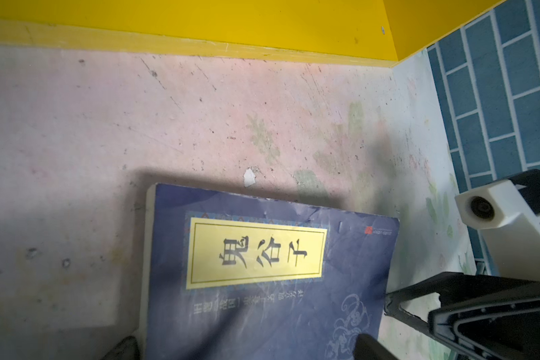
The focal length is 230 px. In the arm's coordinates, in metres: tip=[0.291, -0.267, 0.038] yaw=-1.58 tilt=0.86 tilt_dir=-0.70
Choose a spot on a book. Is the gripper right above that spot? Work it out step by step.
Book: at (264, 289)
Going straight down, the gripper lands at: (231, 339)
Offset right in the picture ≈ 0.018 m
Offset up in the picture ≈ 0.018 m
Picture right, in the arm's axes = (cos(yaw), sin(yaw)) = (cos(-1.58), sin(-1.58)) = (-0.009, -1.000)
Picture up, in the arm's axes = (-sin(yaw), cos(yaw)) = (1.000, -0.009)
Move = offset right × picture right + offset up × picture up = 0.018 × (-0.009, -1.000) + 0.018 × (1.000, -0.009) = (0.018, -0.018) m
Goal = tip + move = (0.291, -0.267) + (0.018, -0.018) = (0.309, -0.285) m
Length of the move = √(0.018² + (-0.018)²) = 0.025 m
Lined up (within 0.02 m)? 0.025 ≥ 0.02, so no
